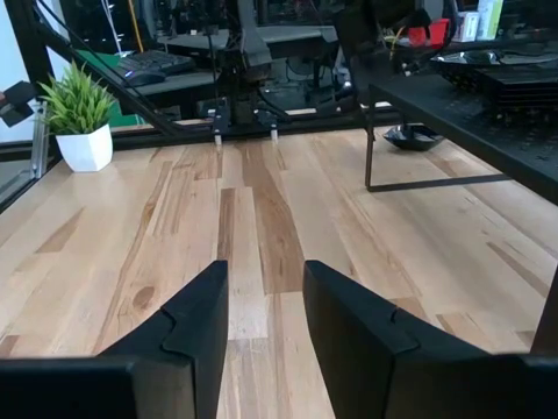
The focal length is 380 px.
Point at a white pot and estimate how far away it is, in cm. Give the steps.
Pixel: (86, 150)
Edge pixels: (63, 156), (112, 145)
Span in pixels = √((112 − 63)² + (156 − 145)²) = 50 px
True span ≈ 8.1 cm
Depth = focal length × true span / span in pixels = 380 × 8.1 / 50 = 61.6 cm
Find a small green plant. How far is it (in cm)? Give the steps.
Pixel: (81, 103)
Edge pixels: (45, 120), (100, 87)
Span in pixels = √((100 − 45)² + (120 − 87)²) = 64 px
True span ≈ 10.2 cm
Depth = focal length × true span / span in pixels = 380 × 10.2 / 64 = 60.6 cm
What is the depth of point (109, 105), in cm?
62.2
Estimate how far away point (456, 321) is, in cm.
29.2
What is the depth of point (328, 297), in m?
0.084
